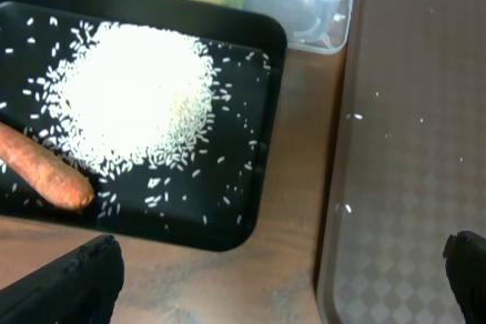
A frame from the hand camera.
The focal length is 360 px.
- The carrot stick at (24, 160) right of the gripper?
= No
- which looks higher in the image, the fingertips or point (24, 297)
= The fingertips
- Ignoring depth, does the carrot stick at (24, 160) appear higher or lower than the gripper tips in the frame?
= Higher
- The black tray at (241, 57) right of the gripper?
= No
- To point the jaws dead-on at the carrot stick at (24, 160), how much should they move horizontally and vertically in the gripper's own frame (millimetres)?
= left by 184 and down by 63
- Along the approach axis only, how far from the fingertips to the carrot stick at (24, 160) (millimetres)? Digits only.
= 147
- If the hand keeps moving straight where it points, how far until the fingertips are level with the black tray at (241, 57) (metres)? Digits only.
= 0.247
